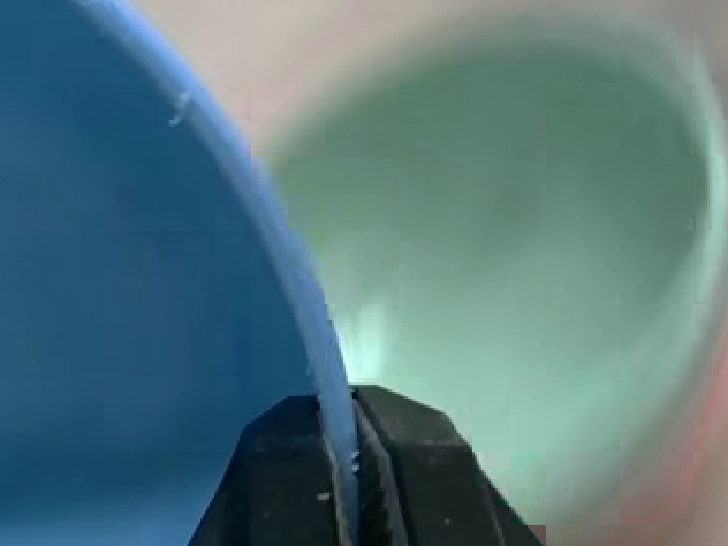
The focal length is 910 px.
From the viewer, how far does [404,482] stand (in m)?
0.073

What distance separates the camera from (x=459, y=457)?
0.254 ft

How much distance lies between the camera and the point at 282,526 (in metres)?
0.069

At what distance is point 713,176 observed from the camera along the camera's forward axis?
0.217 meters

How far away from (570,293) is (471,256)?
3.3cm

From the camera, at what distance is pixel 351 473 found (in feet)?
0.264

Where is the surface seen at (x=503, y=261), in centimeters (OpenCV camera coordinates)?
(3.7, -0.3, 25.6)

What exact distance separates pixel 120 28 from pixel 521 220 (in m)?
0.192

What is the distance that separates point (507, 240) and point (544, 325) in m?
0.028

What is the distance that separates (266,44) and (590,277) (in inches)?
7.58

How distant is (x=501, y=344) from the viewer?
9.75 inches

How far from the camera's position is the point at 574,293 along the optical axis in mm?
239

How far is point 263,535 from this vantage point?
0.222 feet

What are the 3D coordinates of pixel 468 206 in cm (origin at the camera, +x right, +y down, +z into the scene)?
(2.9, -1.8, 26.3)

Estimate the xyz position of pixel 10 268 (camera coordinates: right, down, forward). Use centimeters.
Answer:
(-4.7, -0.1, 11.6)

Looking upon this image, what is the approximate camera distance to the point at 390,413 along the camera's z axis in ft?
0.274
